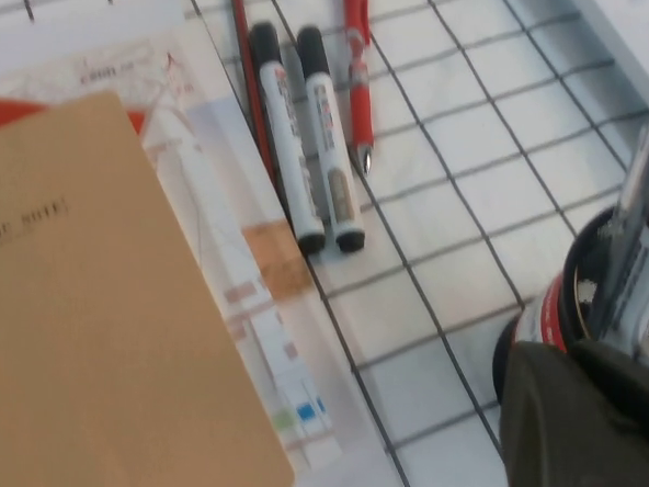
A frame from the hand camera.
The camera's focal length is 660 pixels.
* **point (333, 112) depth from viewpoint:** 37.1cm.
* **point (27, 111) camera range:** 33.6cm.
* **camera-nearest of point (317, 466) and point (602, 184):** Point (317, 466).
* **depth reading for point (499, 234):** 36.2cm.
